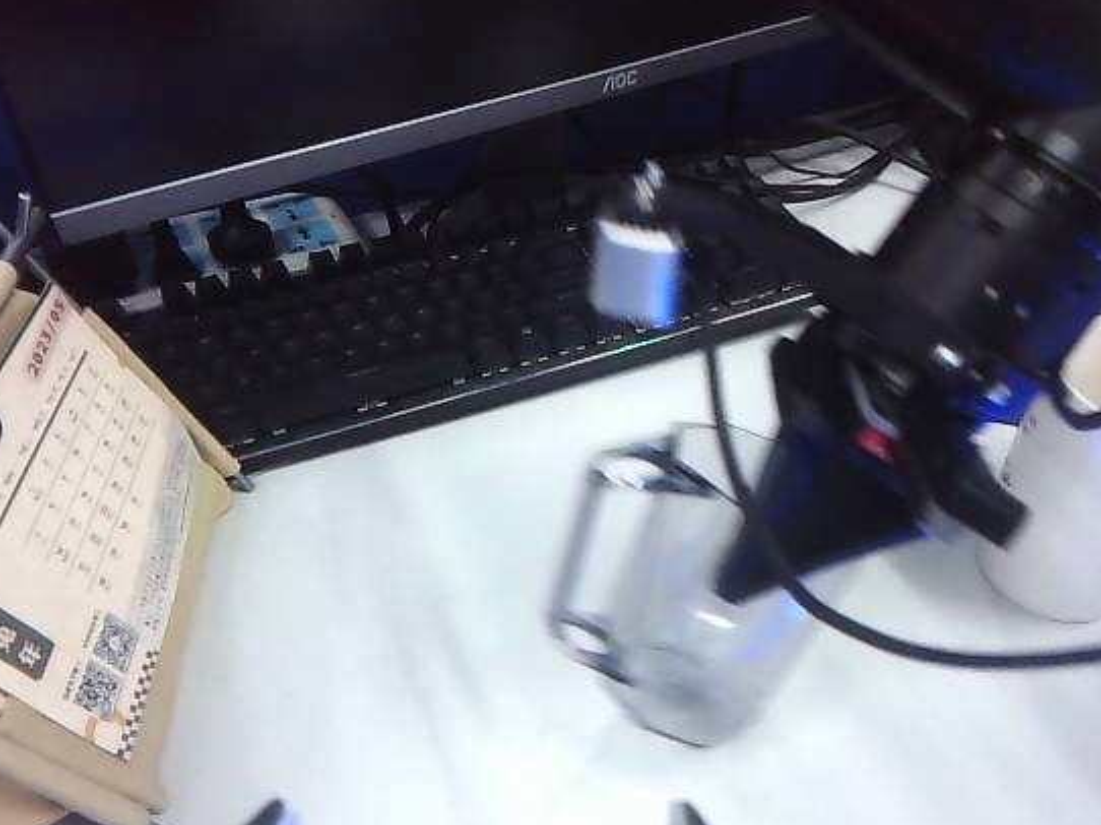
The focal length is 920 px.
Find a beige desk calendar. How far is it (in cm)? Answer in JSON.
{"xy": [53, 539], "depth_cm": 34.7}
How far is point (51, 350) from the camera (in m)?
0.37
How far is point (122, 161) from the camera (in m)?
0.41
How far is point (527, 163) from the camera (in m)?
0.64
